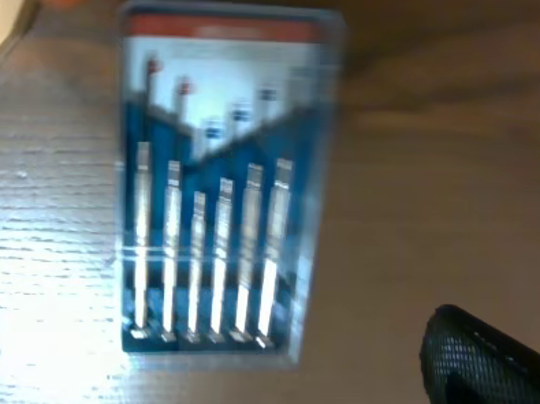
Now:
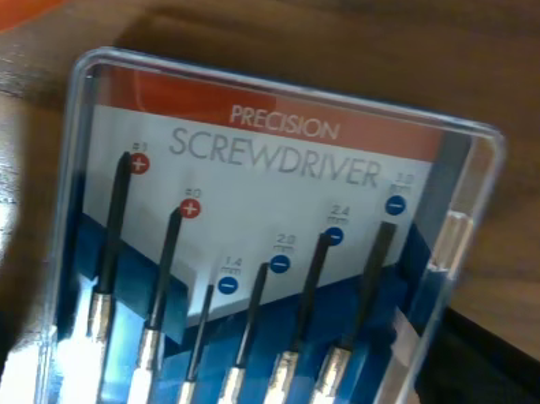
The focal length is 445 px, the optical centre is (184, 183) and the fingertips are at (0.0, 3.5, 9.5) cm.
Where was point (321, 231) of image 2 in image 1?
[258, 92]
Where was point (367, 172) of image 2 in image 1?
[276, 54]
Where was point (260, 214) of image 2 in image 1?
[223, 87]
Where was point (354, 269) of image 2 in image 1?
[280, 112]
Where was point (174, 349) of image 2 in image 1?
[189, 171]
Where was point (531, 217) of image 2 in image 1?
[377, 71]
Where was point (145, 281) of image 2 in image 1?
[167, 135]
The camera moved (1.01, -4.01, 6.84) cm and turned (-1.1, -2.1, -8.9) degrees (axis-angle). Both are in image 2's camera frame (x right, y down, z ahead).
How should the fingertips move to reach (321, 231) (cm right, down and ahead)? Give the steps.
In image 1: (258, 92)
Lens distortion: small
Without the rotation = (258, 92) rotated by (1.1, 2.1, 8.9) degrees = (289, 96)
Disparity in y = 96 - 231 = -135 px
Pixels from centre = 96 - 183 = -87 px
Depth = (focal length × move down - pixels from centre × move ahead) / disparity = (445 × (-4.01) - (-87) × 6.84) / (-135) = (-1784.45 - (-595.08)) / (-135) = -1189.37 / (-135) = 8.8 cm
Right of the camera = (x - centre x) × depth / focal length = (321 - 184) × 8.8 / 445 = 2.7 cm
Down from the camera = (y - centre y) × depth / focal length = (231 - 183) × 8.8 / 445 = 0.9 cm
From the fingertips = (right, down, depth) - fingertips = (2.7, 0.9, 8.8) - (0.0, 3.5, 9.5) = (2.7, -2.6, -0.7) cm
Would closing now pinch that exact spot? no
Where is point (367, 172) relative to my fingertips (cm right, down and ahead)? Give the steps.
In image 1: (276, 54)
Lens distortion: small
Without the rotation = (276, 54) rotated by (1.1, 2.1, 8.9) degrees = (314, 61)
Disparity in y = 61 - 172 = -111 px
Pixels from centre = 61 - 183 = -122 px
Depth = (focal length × move down - pixels from centre × move ahead) / disparity = (445 × (-4.01) - (-122) × 6.84) / (-111) = (-1784.45 - (-834.48)) / (-111) = -949.97 / (-111) = 8.6 cm
Right of the camera = (x - centre x) × depth / focal length = (367 - 184) × 8.6 / 445 = 3.5 cm
Down from the camera = (y - centre y) × depth / focal length = (172 - 183) × 8.6 / 445 = -0.2 cm
From the fingertips = (right, down, depth) - fingertips = (3.5, -0.2, 8.6) - (0.0, 3.5, 9.5) = (3.5, -3.7, -0.9) cm
Would closing now pinch that exact spot? no
